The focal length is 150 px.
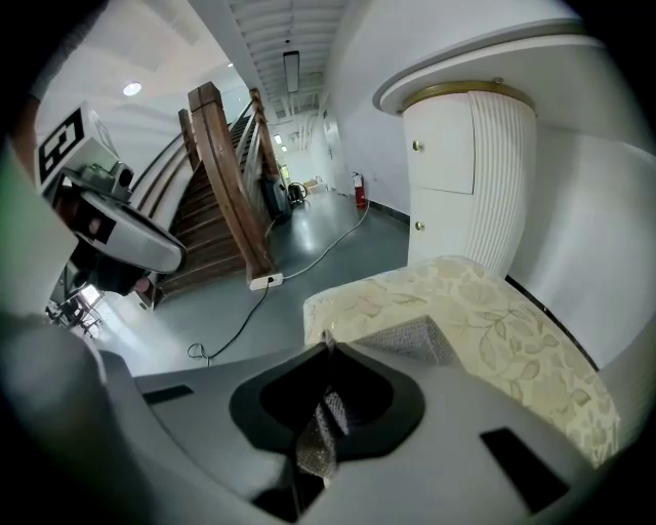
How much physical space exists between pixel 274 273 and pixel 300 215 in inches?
59.13

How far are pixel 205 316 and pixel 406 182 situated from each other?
1778 mm

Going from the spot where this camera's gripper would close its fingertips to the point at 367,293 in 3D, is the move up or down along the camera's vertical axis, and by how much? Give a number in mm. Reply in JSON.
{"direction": "up", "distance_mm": 25}

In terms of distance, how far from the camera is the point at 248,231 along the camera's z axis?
0.899m

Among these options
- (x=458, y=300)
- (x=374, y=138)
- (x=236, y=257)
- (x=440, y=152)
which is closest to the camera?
(x=458, y=300)

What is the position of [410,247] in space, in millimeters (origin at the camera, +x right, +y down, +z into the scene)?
(296, -72, 539)

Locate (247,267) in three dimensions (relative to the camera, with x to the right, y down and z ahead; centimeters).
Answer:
(-62.6, 0.2, 106.8)

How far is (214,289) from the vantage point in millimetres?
1026

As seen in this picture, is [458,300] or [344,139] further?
[344,139]

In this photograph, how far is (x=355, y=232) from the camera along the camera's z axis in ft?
4.532

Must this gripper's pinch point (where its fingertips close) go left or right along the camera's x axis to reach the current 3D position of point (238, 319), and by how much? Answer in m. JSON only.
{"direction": "left", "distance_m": 0.501}

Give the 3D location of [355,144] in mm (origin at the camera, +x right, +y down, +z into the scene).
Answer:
(322, -1675, 1768)

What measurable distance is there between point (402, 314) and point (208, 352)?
889 mm

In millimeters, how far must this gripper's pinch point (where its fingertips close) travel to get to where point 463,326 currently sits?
116

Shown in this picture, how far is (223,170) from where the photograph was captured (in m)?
0.685

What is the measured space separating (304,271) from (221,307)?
1.943ft

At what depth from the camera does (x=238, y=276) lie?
3.662ft

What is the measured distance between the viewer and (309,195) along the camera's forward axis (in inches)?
153.90

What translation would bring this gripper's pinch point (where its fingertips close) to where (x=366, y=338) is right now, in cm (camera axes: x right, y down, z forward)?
(3.6, 0.8, 1.5)

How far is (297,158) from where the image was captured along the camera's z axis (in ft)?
12.811

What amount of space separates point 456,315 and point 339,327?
0.105 metres

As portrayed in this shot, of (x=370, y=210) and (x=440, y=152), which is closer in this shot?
(x=440, y=152)

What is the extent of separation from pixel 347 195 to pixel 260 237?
93.31 inches

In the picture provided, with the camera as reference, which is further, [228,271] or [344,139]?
[344,139]

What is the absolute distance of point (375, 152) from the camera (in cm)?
138.3

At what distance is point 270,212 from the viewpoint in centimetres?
201.8

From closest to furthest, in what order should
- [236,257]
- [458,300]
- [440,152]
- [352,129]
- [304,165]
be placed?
[458,300]
[440,152]
[236,257]
[352,129]
[304,165]
